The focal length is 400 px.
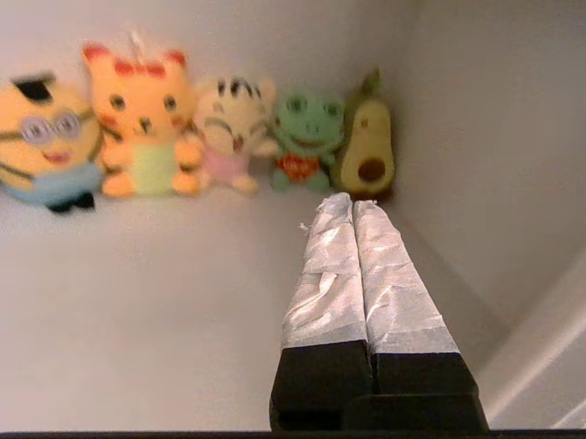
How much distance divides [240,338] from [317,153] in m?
0.33

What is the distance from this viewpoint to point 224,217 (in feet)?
1.95

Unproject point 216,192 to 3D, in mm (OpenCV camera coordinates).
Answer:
(-122, -43, 641)

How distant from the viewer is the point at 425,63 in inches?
24.69

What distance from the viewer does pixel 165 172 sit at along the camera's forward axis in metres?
0.57

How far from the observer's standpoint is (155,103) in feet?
1.65

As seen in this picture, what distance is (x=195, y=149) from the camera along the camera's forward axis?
0.58 m

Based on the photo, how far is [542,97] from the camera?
0.47 metres

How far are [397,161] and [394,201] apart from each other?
0.07m

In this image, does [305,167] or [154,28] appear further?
[305,167]

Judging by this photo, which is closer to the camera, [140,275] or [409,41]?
[140,275]

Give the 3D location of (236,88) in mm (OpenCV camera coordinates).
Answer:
(-77, -180, 549)

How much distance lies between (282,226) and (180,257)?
0.17 m

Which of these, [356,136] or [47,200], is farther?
[356,136]

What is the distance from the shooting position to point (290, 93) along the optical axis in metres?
0.59

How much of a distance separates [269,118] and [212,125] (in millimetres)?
87

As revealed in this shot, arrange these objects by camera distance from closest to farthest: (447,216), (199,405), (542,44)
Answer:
(199,405) → (542,44) → (447,216)

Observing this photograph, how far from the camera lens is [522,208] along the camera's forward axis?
0.51 meters

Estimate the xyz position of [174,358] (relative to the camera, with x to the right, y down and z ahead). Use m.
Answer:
(-0.117, 0.138, 0.395)

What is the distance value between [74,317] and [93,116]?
242 mm

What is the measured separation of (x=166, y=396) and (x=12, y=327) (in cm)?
16.3

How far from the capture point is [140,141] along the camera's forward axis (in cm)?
53.1

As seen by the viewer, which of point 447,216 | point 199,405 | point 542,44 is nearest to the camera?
point 199,405
